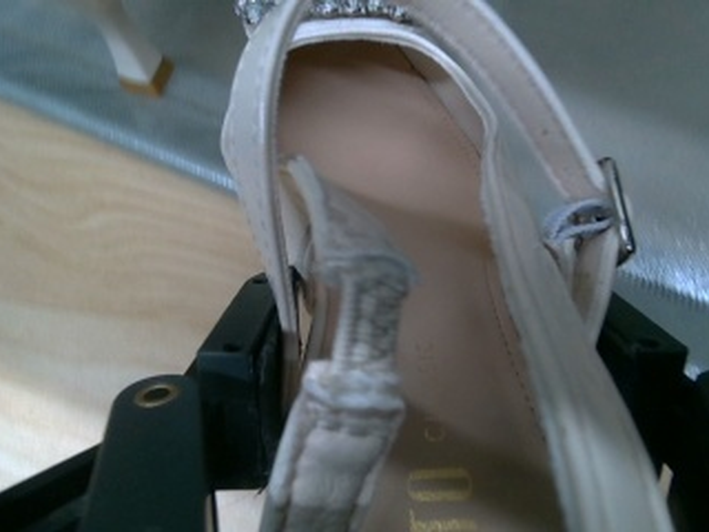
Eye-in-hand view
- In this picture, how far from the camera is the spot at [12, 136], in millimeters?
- 192 mm
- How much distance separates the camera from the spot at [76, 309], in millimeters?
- 170 mm
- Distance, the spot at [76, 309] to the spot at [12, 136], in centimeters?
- 7.8 cm
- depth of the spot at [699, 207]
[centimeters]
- 15.9 cm
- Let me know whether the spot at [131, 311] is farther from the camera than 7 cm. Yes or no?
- yes
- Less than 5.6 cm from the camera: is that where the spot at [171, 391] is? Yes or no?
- no
